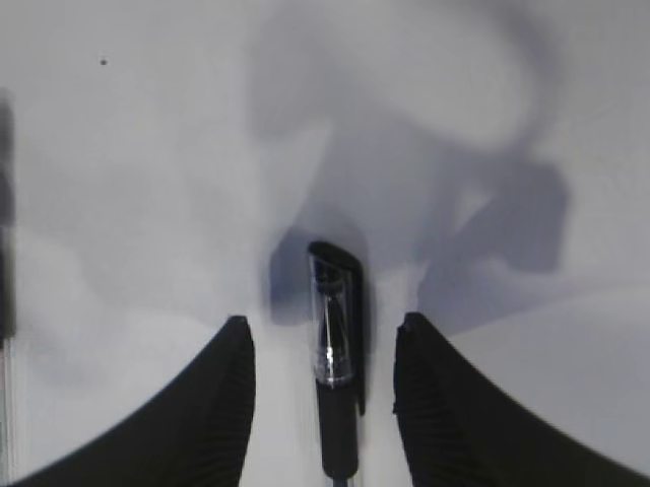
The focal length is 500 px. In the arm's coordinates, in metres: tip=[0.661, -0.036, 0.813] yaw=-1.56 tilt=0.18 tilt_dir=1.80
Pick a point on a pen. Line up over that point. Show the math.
Pen: pixel (337, 354)
Going straight down, the gripper lands at: (323, 322)
Gap right in the picture ≈ 0.004 m
Gap up in the picture ≈ -0.009 m
Picture right, in the arm's axes = (cos(yaw), sin(yaw)) = (cos(-1.56), sin(-1.56)) = (0.011, -1.000)
Picture up, in the arm's axes = (-sin(yaw), cos(yaw)) = (1.000, 0.011)
Move = gap right · picture right + gap up · picture up = 0.004 · (0.011, -1.000) + (-0.009) · (1.000, 0.011) = (-0.009, -0.004) m
Target = tip + move = (0.661, -0.036) + (-0.009, -0.004) = (0.652, -0.040) m
Distance to move = √((-0.009)² + (-0.004)²) = 0.010 m
Already lined up (within 0.02 m)? 0.010 < 0.02, so yes
